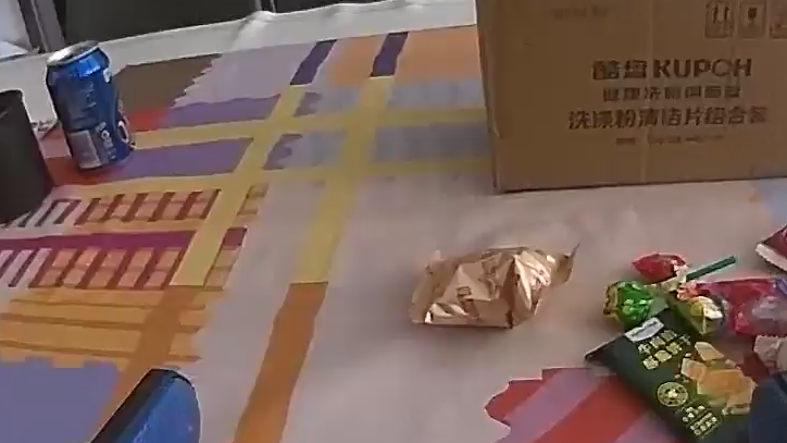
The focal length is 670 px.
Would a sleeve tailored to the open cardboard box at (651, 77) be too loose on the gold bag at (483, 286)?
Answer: yes
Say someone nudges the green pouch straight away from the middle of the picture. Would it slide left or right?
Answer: right
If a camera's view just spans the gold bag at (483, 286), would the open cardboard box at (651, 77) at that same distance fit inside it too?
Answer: no
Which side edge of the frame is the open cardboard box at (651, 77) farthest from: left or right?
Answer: left
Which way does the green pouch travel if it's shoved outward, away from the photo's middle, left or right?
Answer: right
